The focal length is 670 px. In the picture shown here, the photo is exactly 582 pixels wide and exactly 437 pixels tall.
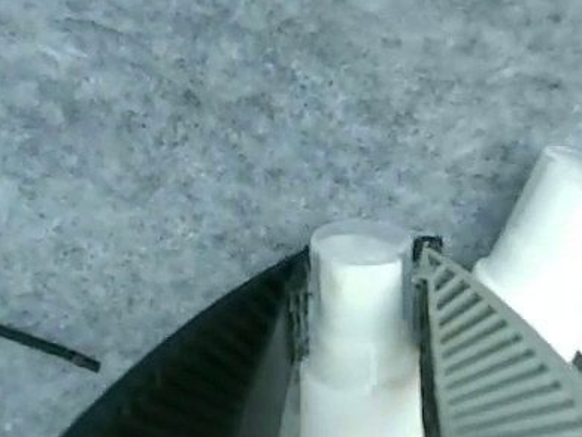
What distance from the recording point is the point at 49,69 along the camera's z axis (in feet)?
0.401

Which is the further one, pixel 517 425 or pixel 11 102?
pixel 11 102

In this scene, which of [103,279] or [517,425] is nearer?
[517,425]

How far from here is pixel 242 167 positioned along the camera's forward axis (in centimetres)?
12.6

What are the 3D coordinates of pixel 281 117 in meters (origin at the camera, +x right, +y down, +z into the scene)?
(-0.002, -0.018, 0.121)

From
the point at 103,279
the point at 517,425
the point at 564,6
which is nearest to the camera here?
the point at 517,425

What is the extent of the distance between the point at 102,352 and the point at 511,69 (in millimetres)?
98

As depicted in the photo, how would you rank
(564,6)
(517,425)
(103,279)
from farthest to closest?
(103,279), (564,6), (517,425)

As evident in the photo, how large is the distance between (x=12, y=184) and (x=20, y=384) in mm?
45

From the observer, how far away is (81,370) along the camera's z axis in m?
0.146

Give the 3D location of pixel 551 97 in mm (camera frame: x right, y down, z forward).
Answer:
(46, -21, 115)

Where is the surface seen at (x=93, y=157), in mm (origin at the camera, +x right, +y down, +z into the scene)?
(-37, -12, 128)

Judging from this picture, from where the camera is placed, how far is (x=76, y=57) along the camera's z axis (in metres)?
0.121

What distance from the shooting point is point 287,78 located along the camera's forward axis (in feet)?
0.388

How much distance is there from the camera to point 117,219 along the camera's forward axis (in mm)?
132

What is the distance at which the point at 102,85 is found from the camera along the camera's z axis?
0.402 ft

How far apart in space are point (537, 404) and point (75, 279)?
0.091 metres

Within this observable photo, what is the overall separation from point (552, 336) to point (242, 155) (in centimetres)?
6.3

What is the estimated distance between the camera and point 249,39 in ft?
0.381

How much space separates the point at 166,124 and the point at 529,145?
0.066 metres

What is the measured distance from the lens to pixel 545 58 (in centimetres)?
11.2

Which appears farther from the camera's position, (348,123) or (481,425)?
(348,123)
